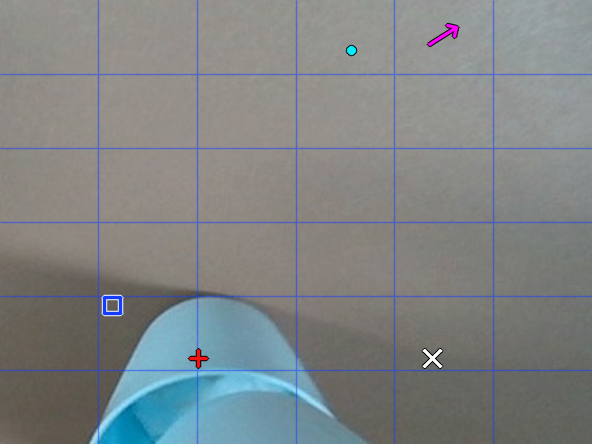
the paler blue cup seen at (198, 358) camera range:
198 mm
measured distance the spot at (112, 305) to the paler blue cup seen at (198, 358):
76 mm
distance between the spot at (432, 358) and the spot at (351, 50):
115 mm
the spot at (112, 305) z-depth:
262 mm
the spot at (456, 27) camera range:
255 mm
